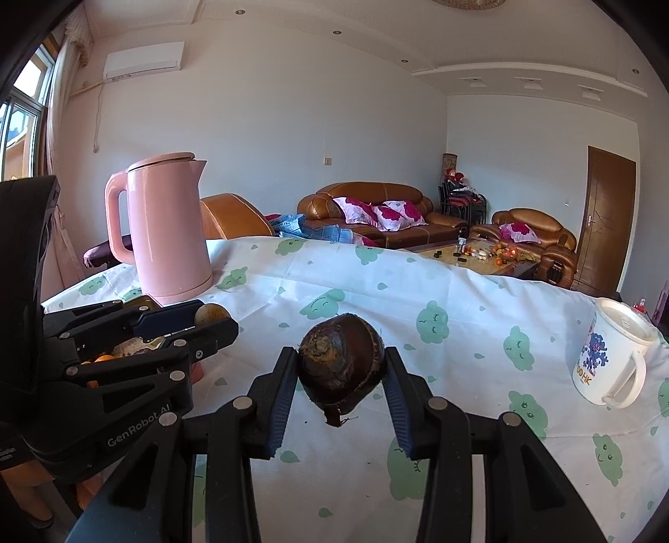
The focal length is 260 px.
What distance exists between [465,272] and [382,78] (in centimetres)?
369.7

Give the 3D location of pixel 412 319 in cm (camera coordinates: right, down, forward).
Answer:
(9.6, 4.0, 31.6)

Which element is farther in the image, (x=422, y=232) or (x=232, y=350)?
(x=422, y=232)

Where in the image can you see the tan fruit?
(210, 313)

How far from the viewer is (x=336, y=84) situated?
2.355m

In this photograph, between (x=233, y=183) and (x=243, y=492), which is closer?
(x=243, y=492)

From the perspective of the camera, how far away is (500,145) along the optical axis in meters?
3.006

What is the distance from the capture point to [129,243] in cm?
141.2

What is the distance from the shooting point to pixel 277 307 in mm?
343

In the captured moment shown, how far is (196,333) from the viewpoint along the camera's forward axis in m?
0.124

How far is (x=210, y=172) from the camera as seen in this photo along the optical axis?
2.019 metres

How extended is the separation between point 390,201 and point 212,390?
9.796ft

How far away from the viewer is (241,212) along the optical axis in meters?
1.285

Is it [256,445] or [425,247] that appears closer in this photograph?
[256,445]

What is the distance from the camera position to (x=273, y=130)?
221.6 centimetres

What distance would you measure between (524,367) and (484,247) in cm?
192.6

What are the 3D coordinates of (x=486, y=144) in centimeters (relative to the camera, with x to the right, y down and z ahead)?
(242.4, -233.9, 318.8)

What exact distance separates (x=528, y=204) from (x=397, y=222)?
7.750ft
